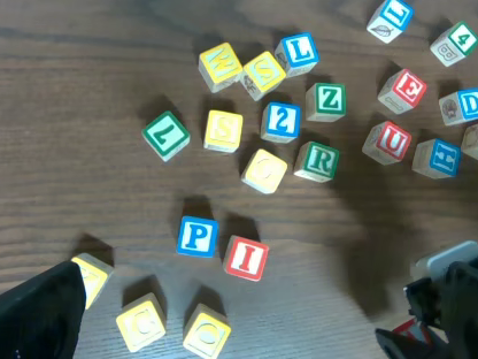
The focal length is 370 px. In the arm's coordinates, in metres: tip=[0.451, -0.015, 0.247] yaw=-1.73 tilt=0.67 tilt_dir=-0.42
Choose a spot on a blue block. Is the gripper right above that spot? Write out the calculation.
Blue block: pixel (199, 228)
Where the gripper would land: (201, 242)
Gap right in the picture ≈ -0.003 m
Gap up in the picture ≈ 0.011 m
Picture right, in the arm's axes = (cos(yaw), sin(yaw)) = (cos(-1.73), sin(-1.73)) = (-0.159, -0.987)
Picture up, in the arm's axes = (-sin(yaw), cos(yaw)) = (0.987, -0.159)
Move = gap right * picture right + gap up * picture up = -0.003 * (-0.159, -0.987) + 0.011 * (0.987, -0.159) = (0.011, 0.001) m
New position = tip + move = (0.451, -0.015) + (0.011, 0.001) = (0.462, -0.014) m
Length of the move = sqrt(0.011^2 + 0.001^2) = 0.011 m
Lined up (within 0.02 m)? 0.011 < 0.02, so yes
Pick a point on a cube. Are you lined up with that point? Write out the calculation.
Cube: pixel (390, 20)
Where the gripper would land: (201, 242)
Gap right in the picture ≈ 0.180 m
Gap up in the picture ≈ 0.220 m
Picture right, in the arm's axes = (cos(yaw), sin(yaw)) = (cos(-1.73), sin(-1.73)) = (-0.159, -0.987)
Picture up, in the arm's axes = (-sin(yaw), cos(yaw)) = (0.987, -0.159)
Move = gap right * picture right + gap up * picture up = 0.180 * (-0.159, -0.987) + 0.220 * (0.987, -0.159) = (0.189, -0.213) m
New position = tip + move = (0.451, -0.015) + (0.189, -0.213) = (0.640, -0.228) m
Length of the move = sqrt(0.189^2 + (-0.213)^2) = 0.285 m
Lined up (within 0.02 m)? 0.285 >= 0.02, so no
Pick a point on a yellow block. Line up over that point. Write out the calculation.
Yellow block: pixel (139, 322)
Where the gripper would land: (201, 242)
Gap right in the picture ≈ -0.046 m
Gap up in the picture ≈ -0.062 m
Picture right, in the arm's axes = (cos(yaw), sin(yaw)) = (cos(-1.73), sin(-1.73)) = (-0.159, -0.987)
Picture up, in the arm's axes = (-sin(yaw), cos(yaw)) = (0.987, -0.159)
Move = gap right * picture right + gap up * picture up = -0.046 * (-0.159, -0.987) + (-0.062) * (0.987, -0.159) = (-0.054, 0.055) m
New position = tip + move = (0.451, -0.015) + (-0.054, 0.055) = (0.397, 0.040) m
Length of the move = sqrt((-0.054)^2 + 0.055^2) = 0.077 m
Already lined up (within 0.02 m)? 0.077 >= 0.02, so no
